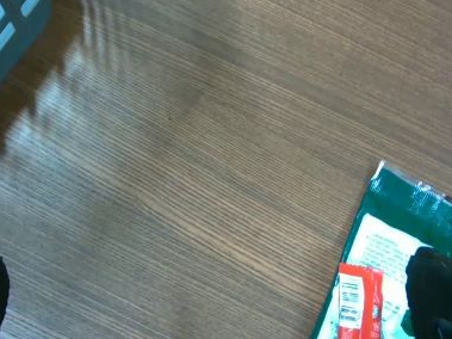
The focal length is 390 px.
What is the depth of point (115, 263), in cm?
26.6
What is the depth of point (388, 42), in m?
0.336
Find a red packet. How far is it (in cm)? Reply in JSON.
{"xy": [360, 299], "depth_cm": 27.3}
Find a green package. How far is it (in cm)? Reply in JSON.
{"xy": [412, 217], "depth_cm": 29.3}
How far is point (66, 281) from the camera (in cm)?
26.0
